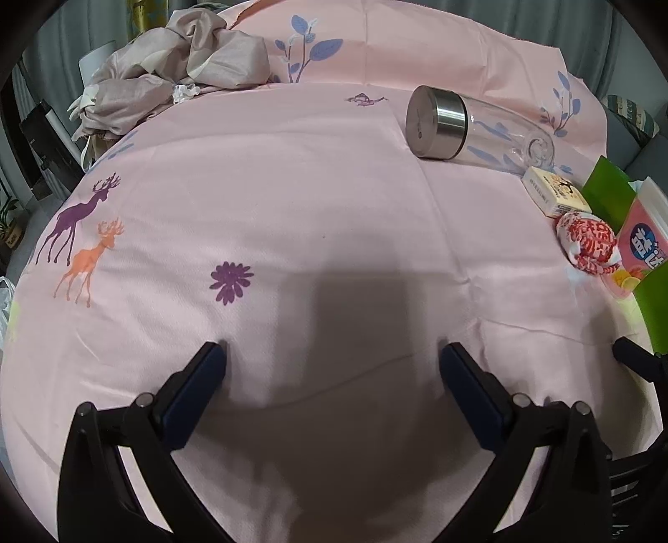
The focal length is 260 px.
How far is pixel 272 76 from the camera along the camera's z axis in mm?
357

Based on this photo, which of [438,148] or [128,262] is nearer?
[128,262]

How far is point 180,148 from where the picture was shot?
0.625 ft

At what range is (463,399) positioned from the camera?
0.261 ft

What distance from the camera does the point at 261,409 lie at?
8.7cm

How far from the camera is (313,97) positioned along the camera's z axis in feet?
0.884

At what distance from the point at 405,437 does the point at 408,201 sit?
0.448ft

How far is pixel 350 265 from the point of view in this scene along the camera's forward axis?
0.418 feet

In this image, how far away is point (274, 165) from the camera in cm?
17.4

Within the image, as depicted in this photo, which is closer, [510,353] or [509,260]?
[510,353]

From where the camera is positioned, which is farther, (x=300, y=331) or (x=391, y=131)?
(x=391, y=131)

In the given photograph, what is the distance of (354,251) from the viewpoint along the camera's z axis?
0.133 metres

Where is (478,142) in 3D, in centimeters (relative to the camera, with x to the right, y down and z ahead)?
(12.5, -11.4, 17.6)

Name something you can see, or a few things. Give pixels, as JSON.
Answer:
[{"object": "crumpled beige cloth", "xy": [175, 71]}]

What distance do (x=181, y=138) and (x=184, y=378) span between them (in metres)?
0.245

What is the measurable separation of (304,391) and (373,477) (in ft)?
0.148

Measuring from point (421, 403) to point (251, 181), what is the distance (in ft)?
0.545

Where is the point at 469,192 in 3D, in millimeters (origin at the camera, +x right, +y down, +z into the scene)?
(105, -63, 173)
